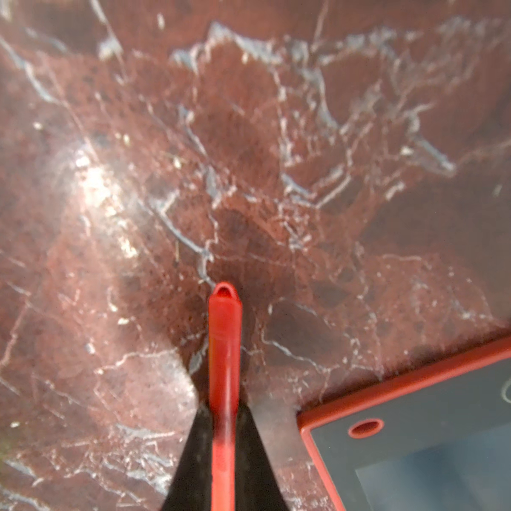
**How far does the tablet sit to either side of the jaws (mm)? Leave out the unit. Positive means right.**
93

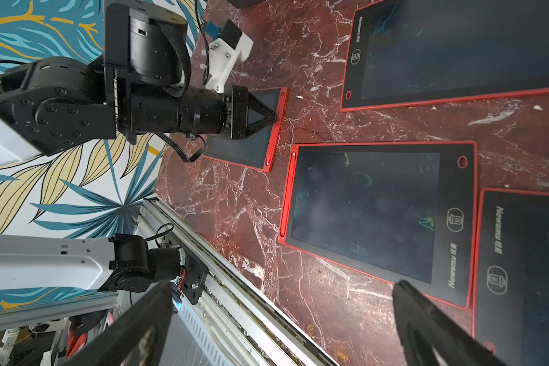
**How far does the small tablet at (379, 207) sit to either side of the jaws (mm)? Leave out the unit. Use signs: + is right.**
112

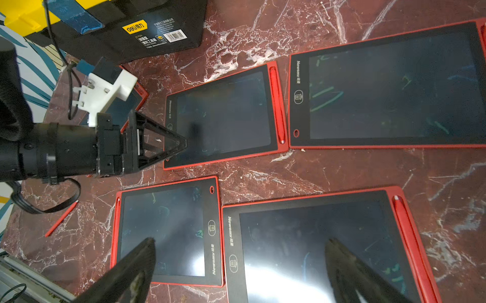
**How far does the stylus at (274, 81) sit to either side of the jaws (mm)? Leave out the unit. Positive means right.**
54

